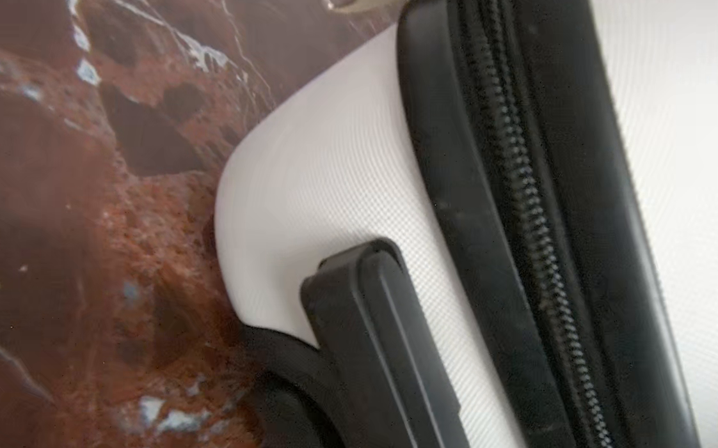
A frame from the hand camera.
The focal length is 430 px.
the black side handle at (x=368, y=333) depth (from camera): 8.6 centimetres
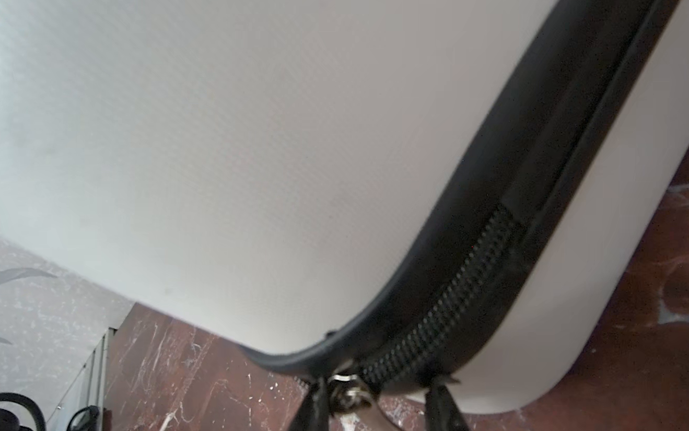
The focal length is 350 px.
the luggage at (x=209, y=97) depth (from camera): 5.3 centimetres
